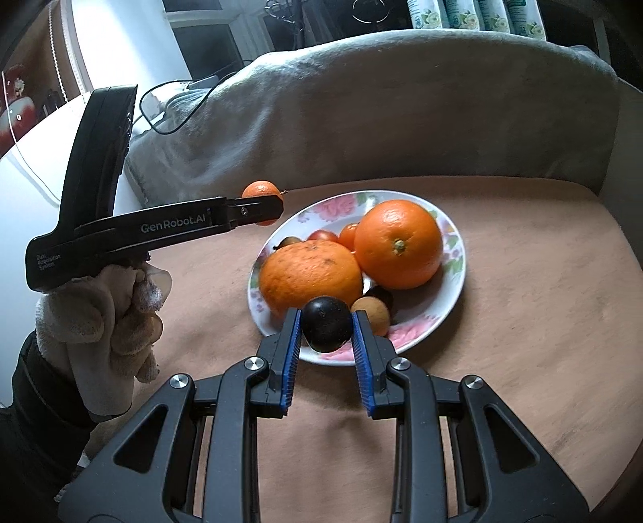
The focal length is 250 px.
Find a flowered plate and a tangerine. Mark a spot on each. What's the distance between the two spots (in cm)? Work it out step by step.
Flowered plate: pixel (422, 307), depth ≈ 15.5 cm
Tangerine: pixel (398, 238), depth ≈ 14.0 cm
Offset across the image ≈ 5.1 cm
Depth offset = 15.5 - 14.0 = 1.5 cm
Distance = √(offset across the image² + depth offset²) = √(5.1² + 1.5²) = 5.3 cm
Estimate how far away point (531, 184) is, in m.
0.20
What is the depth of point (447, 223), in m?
0.18
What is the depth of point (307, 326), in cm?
11.0
